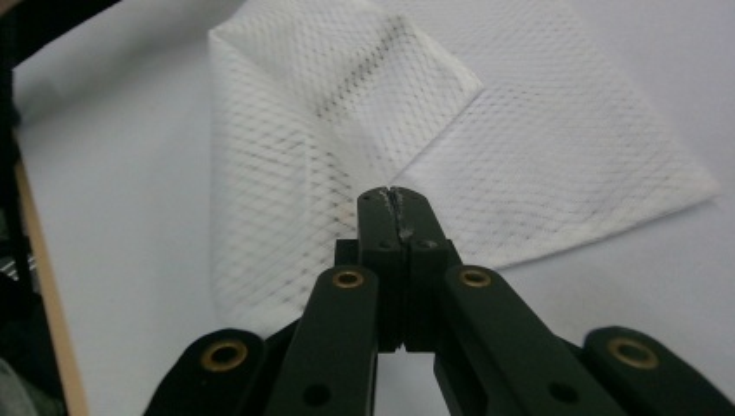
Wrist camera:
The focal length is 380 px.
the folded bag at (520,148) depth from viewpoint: 8.0 inches.
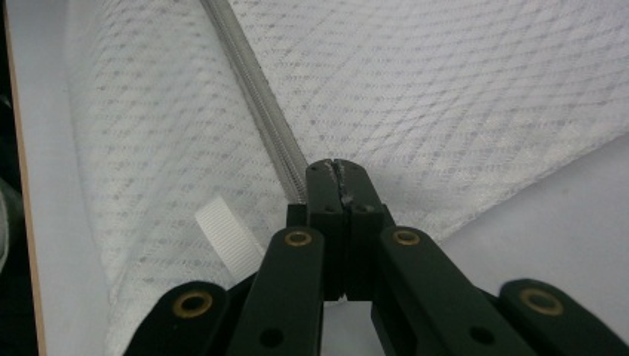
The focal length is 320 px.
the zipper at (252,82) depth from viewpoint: 5.4 inches.
